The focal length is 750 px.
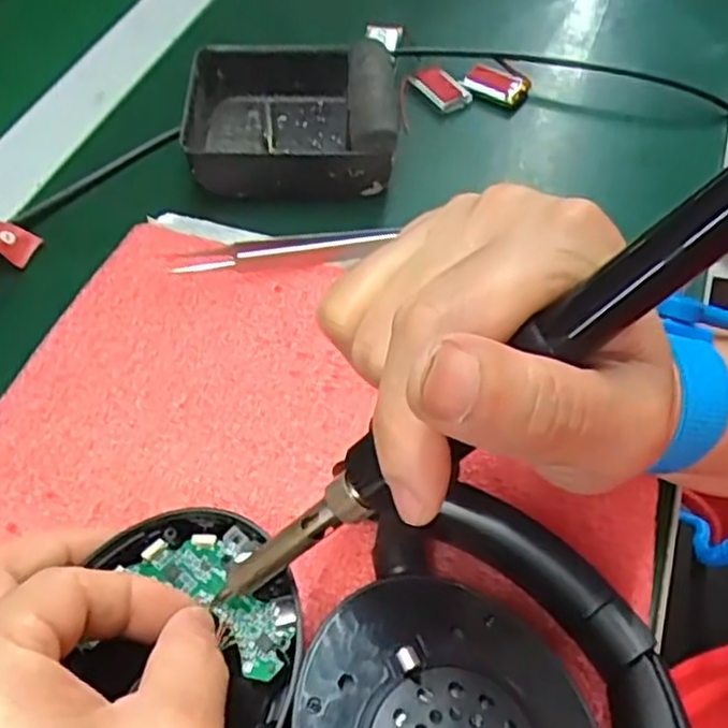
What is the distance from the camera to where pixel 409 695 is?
0.616 ft

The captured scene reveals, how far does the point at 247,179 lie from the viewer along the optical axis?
33.6 centimetres

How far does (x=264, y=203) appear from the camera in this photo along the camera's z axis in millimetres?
341

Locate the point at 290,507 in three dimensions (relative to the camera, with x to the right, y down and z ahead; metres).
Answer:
(-0.024, 0.048, 0.250)

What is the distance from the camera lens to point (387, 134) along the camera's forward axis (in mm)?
323

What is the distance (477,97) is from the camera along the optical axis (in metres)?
0.386

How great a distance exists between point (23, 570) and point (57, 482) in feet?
0.204

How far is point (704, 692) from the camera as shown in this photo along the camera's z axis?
0.372 m

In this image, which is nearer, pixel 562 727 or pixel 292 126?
pixel 562 727

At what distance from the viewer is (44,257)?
1.082 ft

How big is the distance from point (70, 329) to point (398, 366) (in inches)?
7.26

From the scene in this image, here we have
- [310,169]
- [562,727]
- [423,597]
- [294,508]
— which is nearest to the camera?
[562,727]

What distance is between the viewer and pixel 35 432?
0.266 metres

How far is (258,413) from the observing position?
271mm

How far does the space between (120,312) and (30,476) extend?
0.240 feet

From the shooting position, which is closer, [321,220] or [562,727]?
[562,727]

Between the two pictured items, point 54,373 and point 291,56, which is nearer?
point 54,373

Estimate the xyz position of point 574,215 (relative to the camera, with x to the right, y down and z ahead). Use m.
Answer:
(0.045, -0.032, 0.162)

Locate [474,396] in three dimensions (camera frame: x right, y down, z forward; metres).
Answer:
(0.020, 0.006, 0.135)

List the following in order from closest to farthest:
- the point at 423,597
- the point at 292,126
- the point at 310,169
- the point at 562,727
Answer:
the point at 562,727, the point at 423,597, the point at 310,169, the point at 292,126

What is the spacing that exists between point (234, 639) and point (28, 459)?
0.344ft

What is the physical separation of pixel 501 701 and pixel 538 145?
0.891ft

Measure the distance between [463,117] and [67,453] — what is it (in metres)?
0.248
